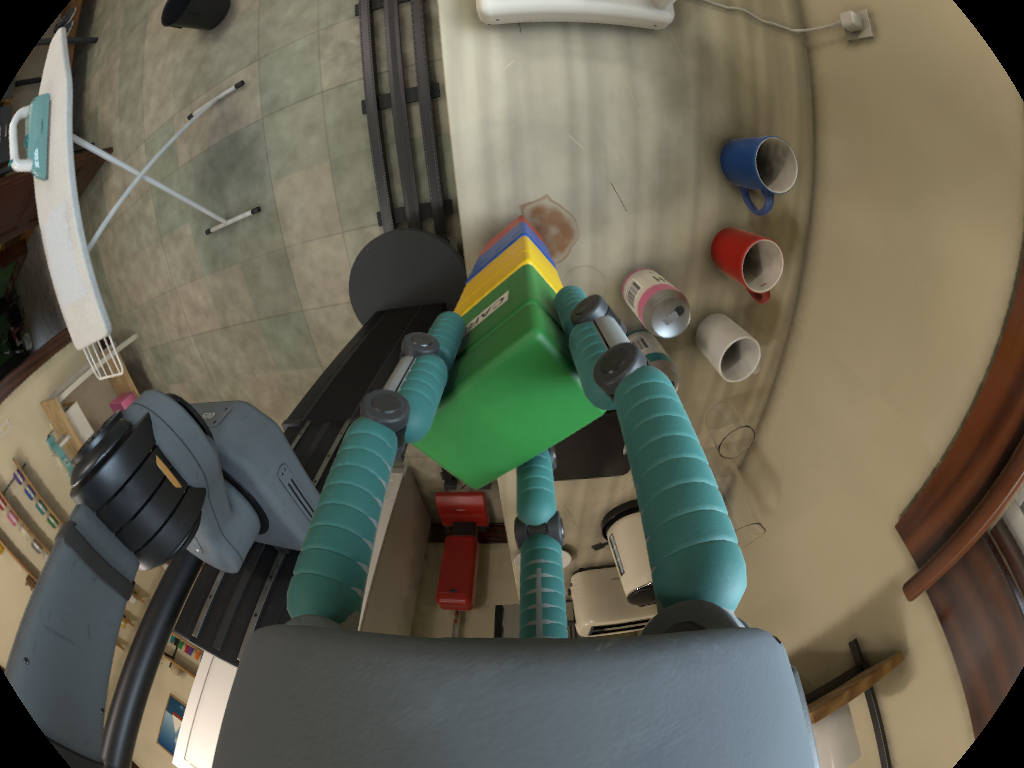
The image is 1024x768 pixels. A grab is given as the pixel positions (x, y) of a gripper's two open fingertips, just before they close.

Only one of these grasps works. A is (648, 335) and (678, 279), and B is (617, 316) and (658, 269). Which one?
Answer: A

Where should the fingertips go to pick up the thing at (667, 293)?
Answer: [[636, 329], [682, 283]]

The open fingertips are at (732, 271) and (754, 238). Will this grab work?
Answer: No

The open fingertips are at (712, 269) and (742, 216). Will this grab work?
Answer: No

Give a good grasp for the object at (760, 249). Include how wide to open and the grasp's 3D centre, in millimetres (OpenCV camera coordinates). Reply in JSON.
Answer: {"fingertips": [[736, 285], [765, 234]], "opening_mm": 90, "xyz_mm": [339, -175, 398]}

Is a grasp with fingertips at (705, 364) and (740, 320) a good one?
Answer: Yes

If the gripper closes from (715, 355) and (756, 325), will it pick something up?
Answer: No

